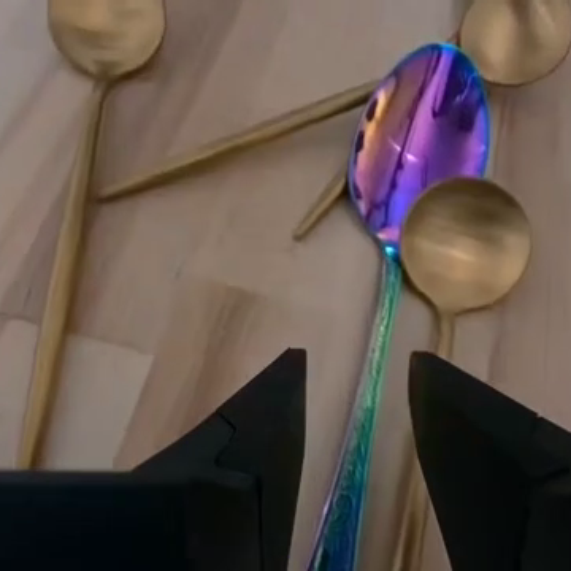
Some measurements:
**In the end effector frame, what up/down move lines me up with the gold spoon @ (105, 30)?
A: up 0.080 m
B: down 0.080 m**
A: up 0.080 m

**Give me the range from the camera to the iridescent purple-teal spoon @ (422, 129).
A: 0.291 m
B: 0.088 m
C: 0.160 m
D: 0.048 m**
C: 0.160 m

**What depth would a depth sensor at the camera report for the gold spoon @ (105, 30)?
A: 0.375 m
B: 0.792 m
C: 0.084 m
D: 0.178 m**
D: 0.178 m

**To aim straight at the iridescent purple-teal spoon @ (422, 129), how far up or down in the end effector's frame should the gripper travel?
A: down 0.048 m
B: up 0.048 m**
B: up 0.048 m

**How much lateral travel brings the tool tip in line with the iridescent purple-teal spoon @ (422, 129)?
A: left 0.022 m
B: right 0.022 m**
B: right 0.022 m

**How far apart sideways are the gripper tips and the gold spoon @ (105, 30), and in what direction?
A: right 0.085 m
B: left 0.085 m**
B: left 0.085 m

